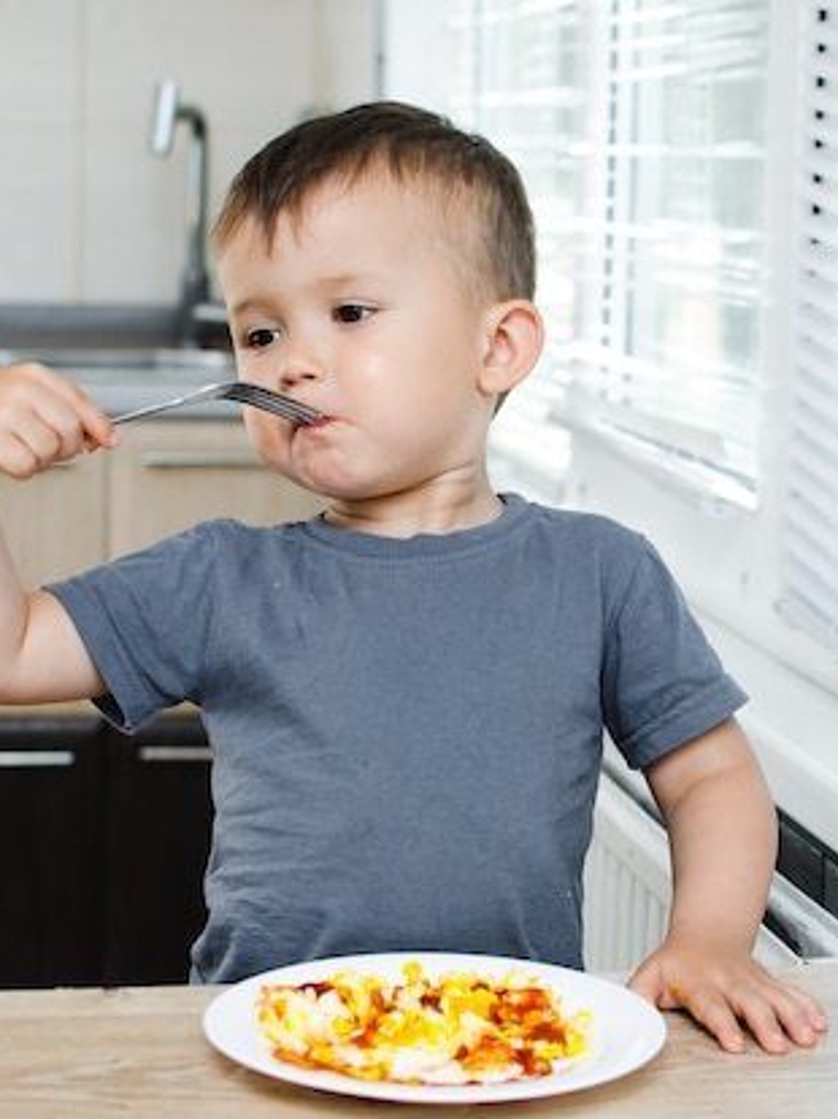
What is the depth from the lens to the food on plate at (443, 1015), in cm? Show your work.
Opposite edges: (258, 1024), (588, 1024)
Real size parallel to the image plane ~ 15.4 cm
Apparent size = 588 - 258 = 330 px
Focal length ~ 2360 px
Depth = focal length * real size / apparent size = 2360 * 15.4 / 330 = 110.1 cm
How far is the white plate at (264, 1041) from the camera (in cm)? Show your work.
Opposite edges: (202, 1027), (667, 1027)
Real size parallel to the image plane ~ 22.2 cm
Apparent size = 667 - 202 = 465 px
Depth = focal length * real size / apparent size = 2360 * 22.2 / 465 = 112.7 cm
